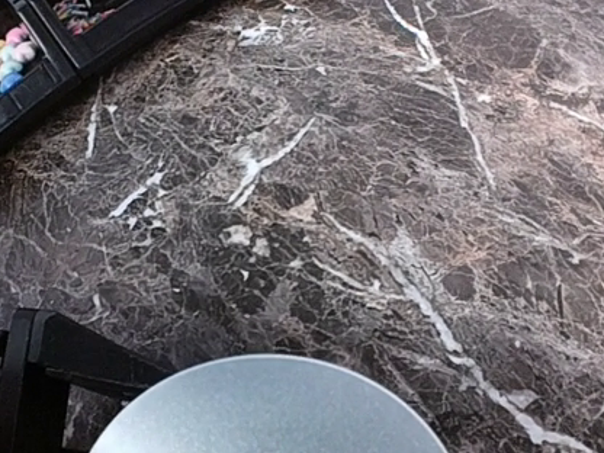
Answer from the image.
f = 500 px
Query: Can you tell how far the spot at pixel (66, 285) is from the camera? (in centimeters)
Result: ~25.2 cm
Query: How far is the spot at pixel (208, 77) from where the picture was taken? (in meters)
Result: ~0.313 m
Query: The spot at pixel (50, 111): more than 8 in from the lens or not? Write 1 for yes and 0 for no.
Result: 1
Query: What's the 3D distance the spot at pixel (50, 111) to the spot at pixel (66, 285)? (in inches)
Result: ~6.0 in
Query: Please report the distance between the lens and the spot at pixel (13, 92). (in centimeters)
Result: ~28.4 cm
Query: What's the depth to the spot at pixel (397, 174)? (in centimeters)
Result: ~25.4 cm
